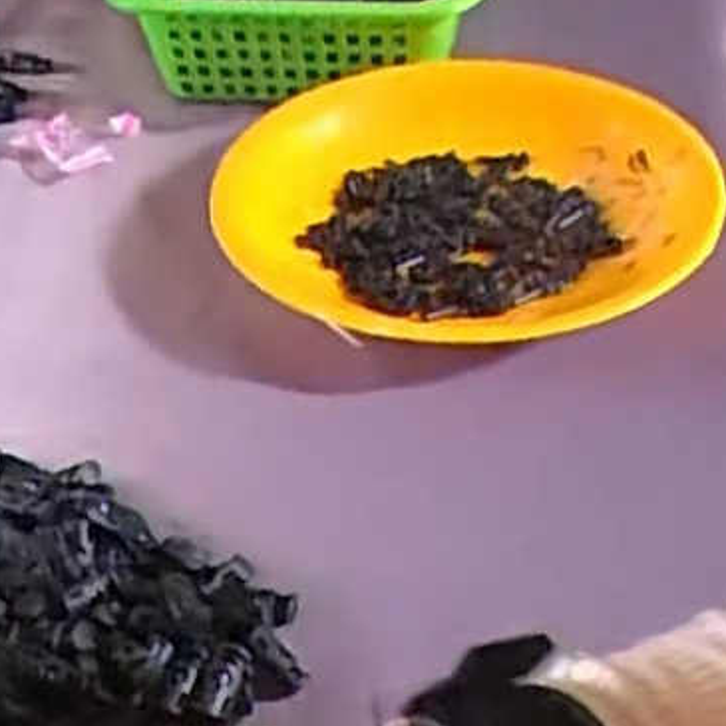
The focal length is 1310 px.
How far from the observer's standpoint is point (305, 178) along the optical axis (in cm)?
70.8

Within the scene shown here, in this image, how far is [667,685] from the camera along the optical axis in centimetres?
30.0

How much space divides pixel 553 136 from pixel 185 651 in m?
0.390

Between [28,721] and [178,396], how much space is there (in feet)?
0.662

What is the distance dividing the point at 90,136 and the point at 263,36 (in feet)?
0.384

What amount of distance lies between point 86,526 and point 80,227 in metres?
0.270

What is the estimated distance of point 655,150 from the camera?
2.272 ft

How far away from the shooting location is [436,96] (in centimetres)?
75.2

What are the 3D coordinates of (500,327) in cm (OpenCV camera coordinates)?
(6.0, -1.6, 58.5)

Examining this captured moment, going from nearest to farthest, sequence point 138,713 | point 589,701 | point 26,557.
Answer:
point 589,701, point 138,713, point 26,557

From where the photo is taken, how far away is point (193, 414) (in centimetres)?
58.2

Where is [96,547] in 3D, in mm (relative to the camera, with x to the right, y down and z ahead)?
(-105, 73, 511)

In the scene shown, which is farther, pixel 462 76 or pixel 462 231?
pixel 462 76

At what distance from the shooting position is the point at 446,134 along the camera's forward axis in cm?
74.5

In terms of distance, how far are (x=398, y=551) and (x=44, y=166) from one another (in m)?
0.364

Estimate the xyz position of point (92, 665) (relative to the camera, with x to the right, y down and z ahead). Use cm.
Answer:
(-9.3, 10.4, 44.3)

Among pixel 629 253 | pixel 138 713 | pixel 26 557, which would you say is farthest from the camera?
pixel 629 253

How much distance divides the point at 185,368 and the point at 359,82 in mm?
230

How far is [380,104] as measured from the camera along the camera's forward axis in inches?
29.43

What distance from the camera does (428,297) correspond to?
0.640 metres

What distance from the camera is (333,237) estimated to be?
680mm

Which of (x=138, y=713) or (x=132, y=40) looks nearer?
(x=138, y=713)

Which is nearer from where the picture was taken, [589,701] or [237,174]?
[589,701]
